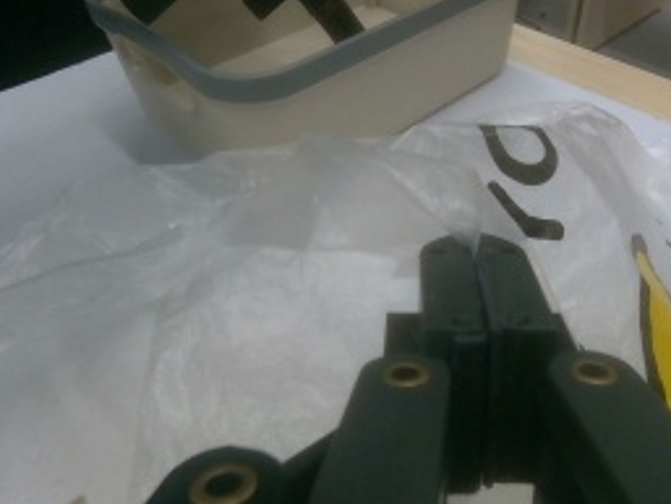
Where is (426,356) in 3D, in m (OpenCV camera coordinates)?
(0.013, 0.015, 0.080)

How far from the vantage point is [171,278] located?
0.32 metres

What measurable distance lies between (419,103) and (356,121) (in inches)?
2.29

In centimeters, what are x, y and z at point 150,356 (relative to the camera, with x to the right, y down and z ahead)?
(-8.7, 5.0, 28.7)

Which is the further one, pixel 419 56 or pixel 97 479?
pixel 419 56

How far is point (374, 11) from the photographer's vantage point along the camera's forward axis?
21.10 inches

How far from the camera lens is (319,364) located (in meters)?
0.28

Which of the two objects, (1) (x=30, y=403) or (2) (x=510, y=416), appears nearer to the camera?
(2) (x=510, y=416)

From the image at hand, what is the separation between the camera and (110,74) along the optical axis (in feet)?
1.61

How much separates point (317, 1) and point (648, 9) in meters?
2.20

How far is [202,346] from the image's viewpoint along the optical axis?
0.29 m

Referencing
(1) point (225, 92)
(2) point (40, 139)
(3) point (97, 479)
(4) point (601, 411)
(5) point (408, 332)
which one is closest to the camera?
(4) point (601, 411)

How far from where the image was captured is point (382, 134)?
38.3 centimetres

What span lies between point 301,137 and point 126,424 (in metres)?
0.17

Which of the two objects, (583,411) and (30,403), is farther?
(30,403)

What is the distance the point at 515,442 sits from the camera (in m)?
0.08

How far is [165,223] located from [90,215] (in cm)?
4.6

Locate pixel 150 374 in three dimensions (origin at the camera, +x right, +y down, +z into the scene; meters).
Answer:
(-0.085, 0.057, 0.281)

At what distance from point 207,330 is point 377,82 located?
178 mm

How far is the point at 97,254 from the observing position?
33.7 centimetres

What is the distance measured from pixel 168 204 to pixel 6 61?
330mm

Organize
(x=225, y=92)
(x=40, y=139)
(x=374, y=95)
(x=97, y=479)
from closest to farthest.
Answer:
(x=97, y=479)
(x=225, y=92)
(x=374, y=95)
(x=40, y=139)

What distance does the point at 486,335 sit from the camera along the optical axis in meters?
0.08
